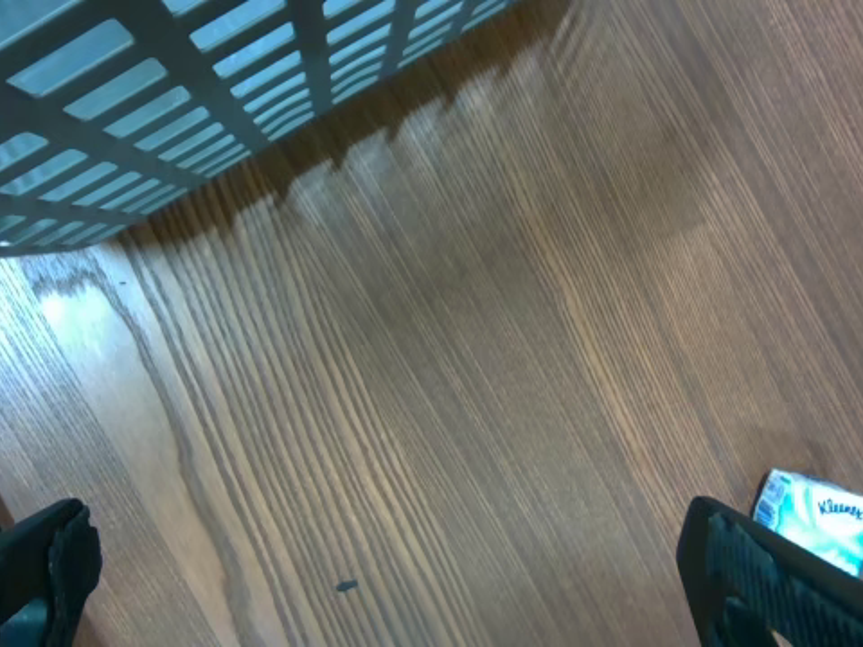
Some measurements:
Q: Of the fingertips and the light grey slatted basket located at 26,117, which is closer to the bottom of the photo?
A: The fingertips
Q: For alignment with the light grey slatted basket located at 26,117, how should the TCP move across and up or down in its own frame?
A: Left 8.6 centimeters, then up 5.6 centimeters
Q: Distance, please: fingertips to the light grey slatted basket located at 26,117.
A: About 12.6 centimeters
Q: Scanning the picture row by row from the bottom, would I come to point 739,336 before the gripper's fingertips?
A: No
